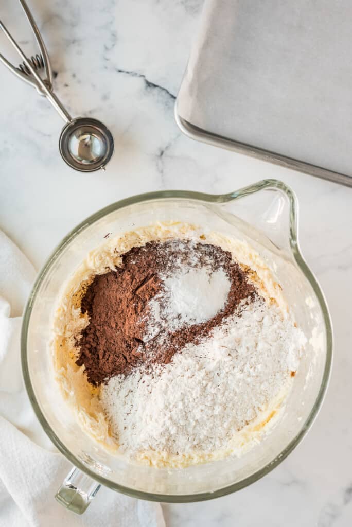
Q1. For a two-finger grasp, how wide is the bowl handle at <77, 491>?
A1. 1.0 in

Q2. Before I do anything, I need to know how wide the dry ingredient pile at <183, 351> is.
[A] 6.8 in
[B] 27.0 in
[C] 3.4 in
[D] 13.5 in
A2. A

Q3. So how far away from us is the dark cocoa clump at <133, 308> in this picture?
[A] 12.4 in
[B] 7.1 in
[C] 21.8 in
[D] 4.0 in
A3. C

Q4. What's the physical length of the white powder mound at <206, 386>?
[A] 6.3 in
[B] 0.9 in
[C] 1.7 in
[D] 3.2 in
A4. A

Q5. What's the actual width across the glass mixing bowl at <301, 293>?
[A] 19.7 in
[B] 9.0 in
A5. B

